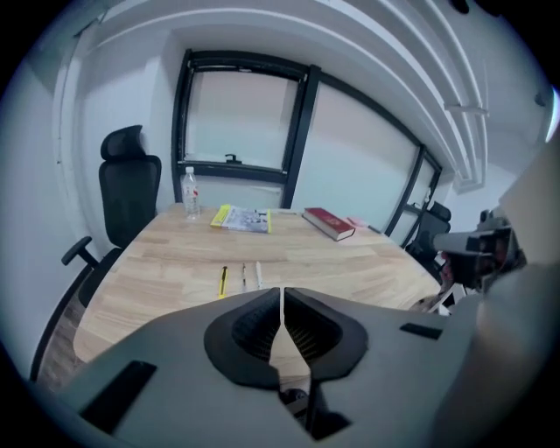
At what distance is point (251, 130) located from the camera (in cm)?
84.7

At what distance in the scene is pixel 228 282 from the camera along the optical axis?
1.066 feet

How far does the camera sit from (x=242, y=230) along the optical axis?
544 millimetres

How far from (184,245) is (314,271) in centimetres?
45.9

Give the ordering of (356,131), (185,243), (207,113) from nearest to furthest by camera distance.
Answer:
1. (185,243)
2. (207,113)
3. (356,131)

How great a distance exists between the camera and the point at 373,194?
134.5 cm

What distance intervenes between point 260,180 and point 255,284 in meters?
0.851

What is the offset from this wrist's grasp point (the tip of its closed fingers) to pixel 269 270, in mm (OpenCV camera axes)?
(-41, 95, 282)

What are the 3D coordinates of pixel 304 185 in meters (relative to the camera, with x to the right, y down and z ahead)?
(0.215, -0.328, 1.140)

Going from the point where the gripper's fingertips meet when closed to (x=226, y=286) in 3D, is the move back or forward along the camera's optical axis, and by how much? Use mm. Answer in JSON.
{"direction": "forward", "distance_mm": 202}

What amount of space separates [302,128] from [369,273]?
0.980 meters

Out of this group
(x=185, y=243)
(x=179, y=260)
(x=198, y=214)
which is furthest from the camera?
(x=198, y=214)

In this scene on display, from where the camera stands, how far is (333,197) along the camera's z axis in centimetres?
125.8

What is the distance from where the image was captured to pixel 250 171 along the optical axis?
0.958 metres

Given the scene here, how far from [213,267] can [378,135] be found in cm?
169.4

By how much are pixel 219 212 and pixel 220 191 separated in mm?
499

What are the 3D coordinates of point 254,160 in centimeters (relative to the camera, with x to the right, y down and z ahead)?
(-20.7, -48.7, 96.6)

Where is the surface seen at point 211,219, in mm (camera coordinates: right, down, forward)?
(-324, -17, 576)

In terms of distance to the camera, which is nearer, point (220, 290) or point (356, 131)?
point (220, 290)

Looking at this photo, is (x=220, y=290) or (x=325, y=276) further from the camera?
(x=325, y=276)

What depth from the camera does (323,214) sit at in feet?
2.461

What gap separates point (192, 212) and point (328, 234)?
0.660 meters

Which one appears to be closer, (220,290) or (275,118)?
(220,290)

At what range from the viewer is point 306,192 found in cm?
117.1

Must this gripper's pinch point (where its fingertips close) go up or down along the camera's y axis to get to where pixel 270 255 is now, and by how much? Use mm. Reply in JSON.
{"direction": "down", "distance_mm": 62}

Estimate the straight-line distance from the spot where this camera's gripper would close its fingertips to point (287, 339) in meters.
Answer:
0.225

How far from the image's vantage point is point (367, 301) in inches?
13.07
